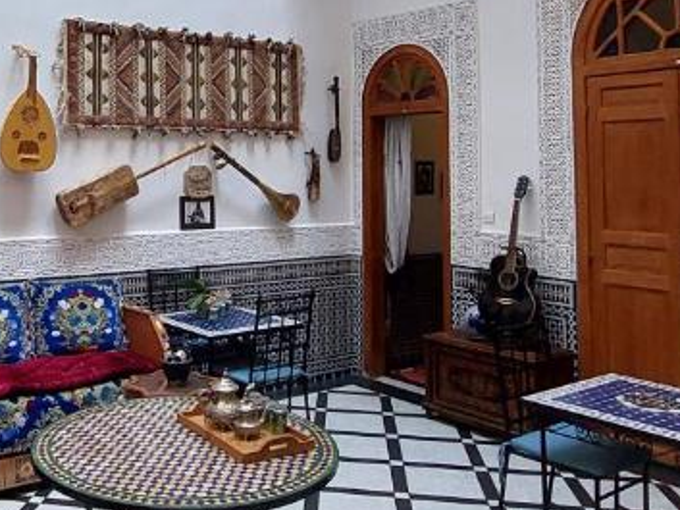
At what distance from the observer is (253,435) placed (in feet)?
9.98

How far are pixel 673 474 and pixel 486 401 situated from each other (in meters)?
1.00

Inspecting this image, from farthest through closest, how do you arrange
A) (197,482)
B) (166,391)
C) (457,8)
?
(457,8) > (166,391) > (197,482)

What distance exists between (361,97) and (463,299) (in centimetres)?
175

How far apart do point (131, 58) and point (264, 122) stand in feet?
3.86

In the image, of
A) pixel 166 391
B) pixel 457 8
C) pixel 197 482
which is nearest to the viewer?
pixel 197 482

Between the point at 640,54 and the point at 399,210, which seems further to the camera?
the point at 399,210

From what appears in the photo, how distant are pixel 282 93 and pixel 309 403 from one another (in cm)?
224

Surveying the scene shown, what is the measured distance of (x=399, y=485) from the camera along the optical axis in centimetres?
453

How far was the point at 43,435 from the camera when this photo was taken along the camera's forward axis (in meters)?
2.98

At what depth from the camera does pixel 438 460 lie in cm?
490

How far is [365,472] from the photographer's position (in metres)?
4.67

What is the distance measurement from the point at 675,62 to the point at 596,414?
2.34m

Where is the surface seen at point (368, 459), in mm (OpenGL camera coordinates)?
(108, -1115, -4875)

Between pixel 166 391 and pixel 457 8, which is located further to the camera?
pixel 457 8

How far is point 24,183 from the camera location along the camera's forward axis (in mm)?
4725

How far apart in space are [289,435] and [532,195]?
2.94 meters

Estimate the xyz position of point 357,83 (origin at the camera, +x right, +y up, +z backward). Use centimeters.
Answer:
(10, 137, -640)

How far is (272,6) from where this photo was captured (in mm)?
5927

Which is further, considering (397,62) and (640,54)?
(397,62)

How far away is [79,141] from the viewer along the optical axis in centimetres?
495

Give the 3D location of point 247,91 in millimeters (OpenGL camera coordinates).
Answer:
(-694, 1204, -5793)

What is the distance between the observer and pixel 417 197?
7422mm
